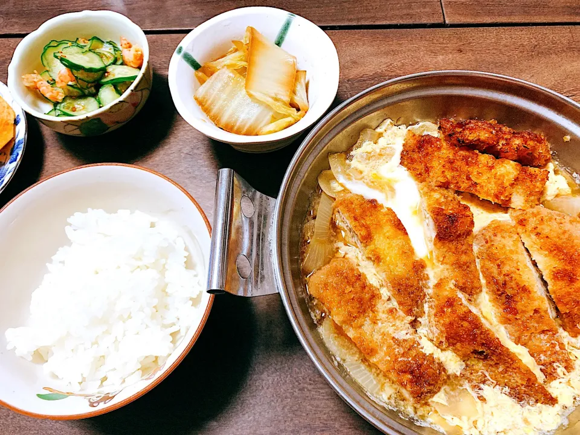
* **the white bowl with green stripe at pixel (275, 31) - width:** 10.2cm.
* **estimated width of the breaded pork cutlet at pixel (456, 306):** 3.1cm.
* **est. distance the sliced cucumber at pixel (80, 59) to the shrimp at pixel (43, 87):** 2.9cm.
* **longest extent of the breaded pork cutlet at pixel (456, 306):** 12.3cm.
